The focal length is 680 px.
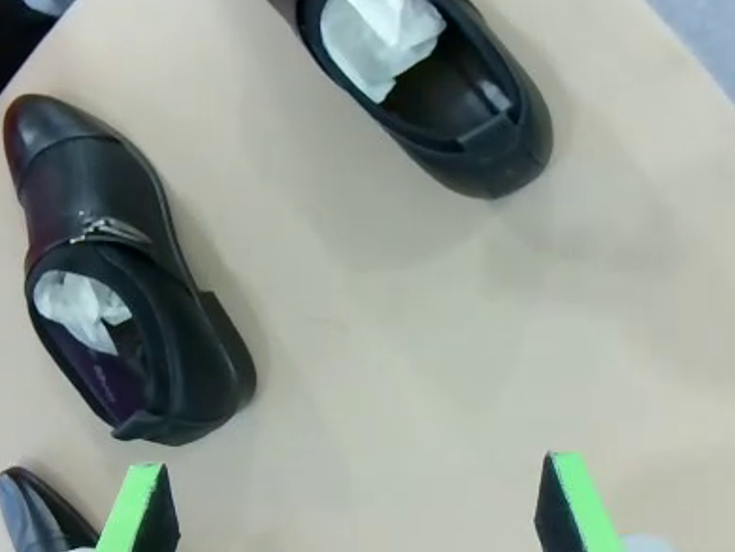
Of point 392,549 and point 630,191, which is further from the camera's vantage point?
point 392,549

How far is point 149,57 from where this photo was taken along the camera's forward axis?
43.4cm

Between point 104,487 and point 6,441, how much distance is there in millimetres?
108

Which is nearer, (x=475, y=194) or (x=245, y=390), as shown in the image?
(x=475, y=194)

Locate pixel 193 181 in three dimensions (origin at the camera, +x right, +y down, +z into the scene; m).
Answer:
(-0.112, -0.061, 0.427)

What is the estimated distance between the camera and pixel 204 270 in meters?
0.428

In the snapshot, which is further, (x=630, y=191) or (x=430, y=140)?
(x=630, y=191)

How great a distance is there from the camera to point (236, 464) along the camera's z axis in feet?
1.408

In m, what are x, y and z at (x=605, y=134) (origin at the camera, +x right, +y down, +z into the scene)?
(0.129, -0.076, 0.349)

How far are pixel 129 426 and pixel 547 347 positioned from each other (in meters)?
0.232

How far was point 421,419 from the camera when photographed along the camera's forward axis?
1.277 feet

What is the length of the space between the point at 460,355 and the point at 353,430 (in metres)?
0.081

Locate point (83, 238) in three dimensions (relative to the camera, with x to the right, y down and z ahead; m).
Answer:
(-0.156, -0.021, 0.354)

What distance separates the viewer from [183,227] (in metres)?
0.431

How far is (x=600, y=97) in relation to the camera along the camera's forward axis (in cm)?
34.8

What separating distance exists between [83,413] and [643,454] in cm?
38.0

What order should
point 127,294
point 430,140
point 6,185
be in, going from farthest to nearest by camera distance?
point 6,185 > point 127,294 > point 430,140

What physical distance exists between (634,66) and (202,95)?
0.865 ft

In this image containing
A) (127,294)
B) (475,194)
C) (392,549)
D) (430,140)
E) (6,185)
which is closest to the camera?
(430,140)

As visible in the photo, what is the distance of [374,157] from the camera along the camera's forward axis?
0.390m

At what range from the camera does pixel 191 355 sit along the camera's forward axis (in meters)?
0.362

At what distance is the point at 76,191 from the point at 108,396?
4.87 inches

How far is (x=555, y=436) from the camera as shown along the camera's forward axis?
36.6 centimetres
